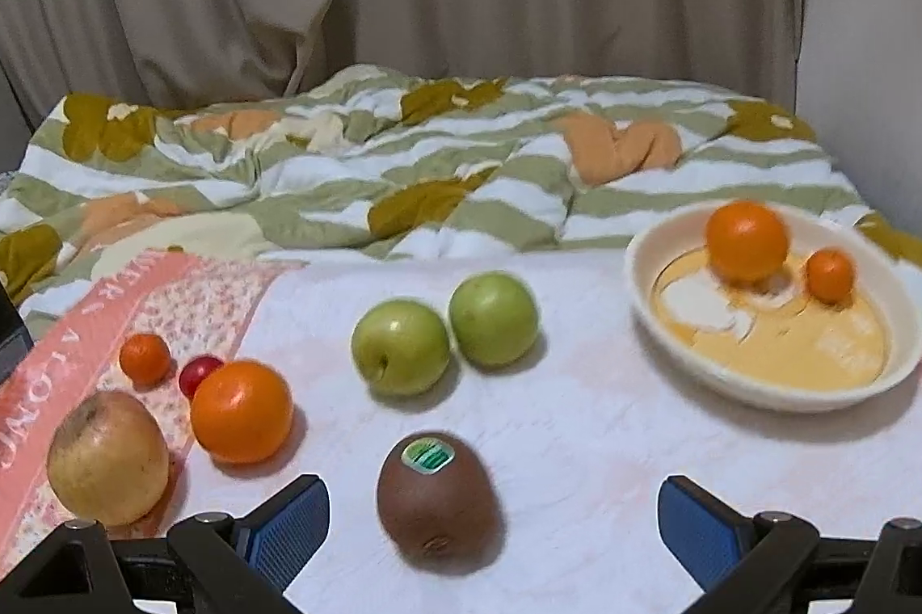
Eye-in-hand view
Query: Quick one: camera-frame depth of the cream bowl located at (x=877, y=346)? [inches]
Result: 13.0
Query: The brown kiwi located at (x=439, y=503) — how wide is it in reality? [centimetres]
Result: 5.1
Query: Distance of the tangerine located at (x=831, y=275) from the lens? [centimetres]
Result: 35.5
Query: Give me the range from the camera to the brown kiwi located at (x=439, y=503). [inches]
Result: 9.5
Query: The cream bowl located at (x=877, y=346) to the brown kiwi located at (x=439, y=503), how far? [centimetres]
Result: 29.1
